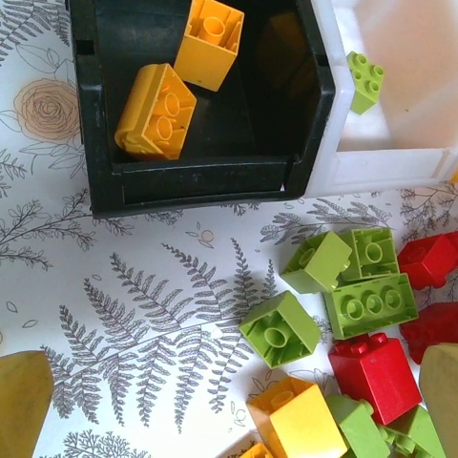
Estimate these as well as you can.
Along the approach vector, what's the offset from the TCP to the yellow brick at (306,419) (centimeters)? Digits only.
5.8

How far would my fingertips travel in a straight line to get to the black bin at (206,180) (centimeters)? Digits only.
11.8

which direction should the robot hand go, and how much, to face the yellow brick at (306,419) straight on
(Unit: centimeters)
3.8 to the right, then 9.8 down

